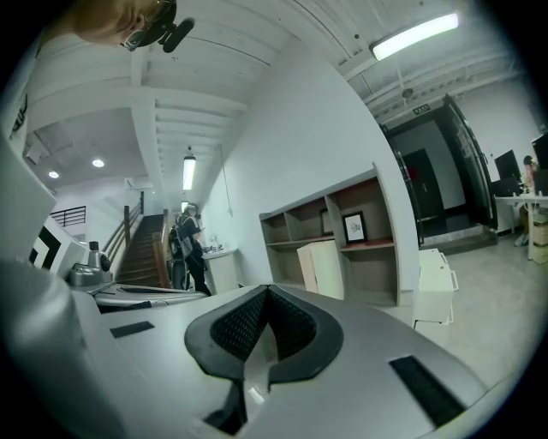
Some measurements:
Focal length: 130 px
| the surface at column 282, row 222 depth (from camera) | 0.97m |
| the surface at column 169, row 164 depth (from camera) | 1.87m |
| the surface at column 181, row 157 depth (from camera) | 1.84m |
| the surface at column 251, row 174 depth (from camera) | 1.24m |
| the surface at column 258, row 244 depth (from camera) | 1.29m |
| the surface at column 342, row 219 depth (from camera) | 0.61m |
